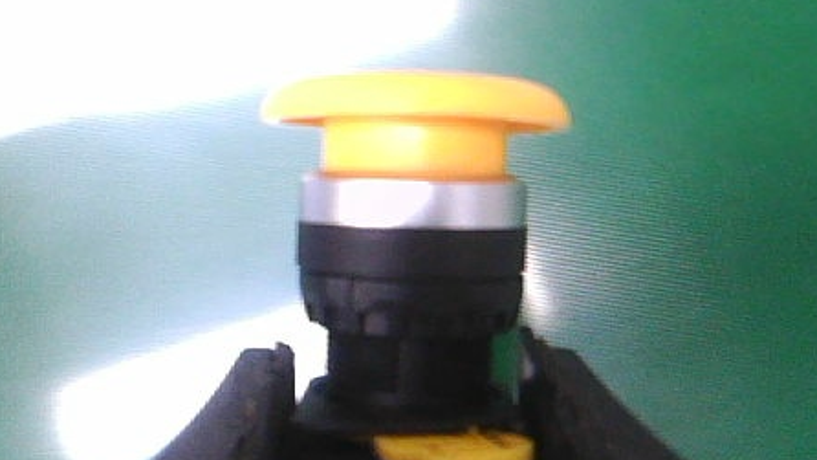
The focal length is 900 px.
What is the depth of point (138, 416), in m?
0.20
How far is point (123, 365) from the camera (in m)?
0.20
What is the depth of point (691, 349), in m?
0.20
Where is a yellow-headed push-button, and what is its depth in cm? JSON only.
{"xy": [413, 123], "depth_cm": 11.0}
